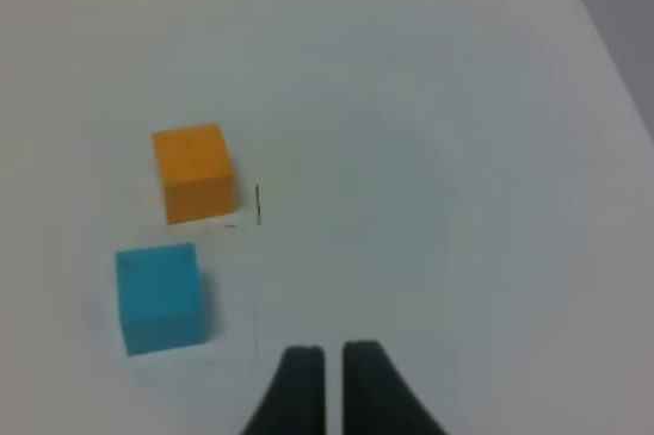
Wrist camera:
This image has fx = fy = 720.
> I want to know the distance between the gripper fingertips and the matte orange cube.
About 29.7 centimeters
